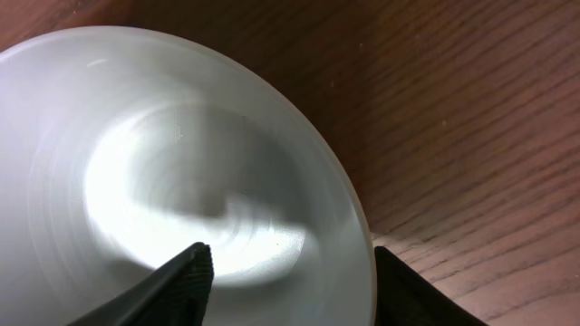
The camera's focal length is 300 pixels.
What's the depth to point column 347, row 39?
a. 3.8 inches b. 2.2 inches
a
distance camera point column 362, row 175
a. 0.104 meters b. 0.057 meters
a
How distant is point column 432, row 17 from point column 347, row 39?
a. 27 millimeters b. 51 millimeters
a
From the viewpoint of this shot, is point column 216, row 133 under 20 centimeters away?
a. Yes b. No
a
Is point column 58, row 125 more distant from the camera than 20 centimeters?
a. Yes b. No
b
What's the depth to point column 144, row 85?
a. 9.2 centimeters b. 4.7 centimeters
a
